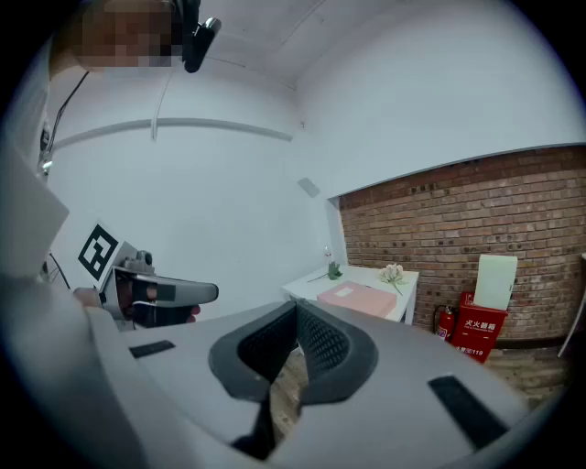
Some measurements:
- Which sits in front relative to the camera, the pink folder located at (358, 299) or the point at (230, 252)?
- the pink folder located at (358, 299)
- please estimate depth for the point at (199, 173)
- 34.8 in
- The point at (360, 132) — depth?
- 35.8 in
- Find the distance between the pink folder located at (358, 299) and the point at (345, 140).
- 48.9 in
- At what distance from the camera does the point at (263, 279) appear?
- 42.6 in
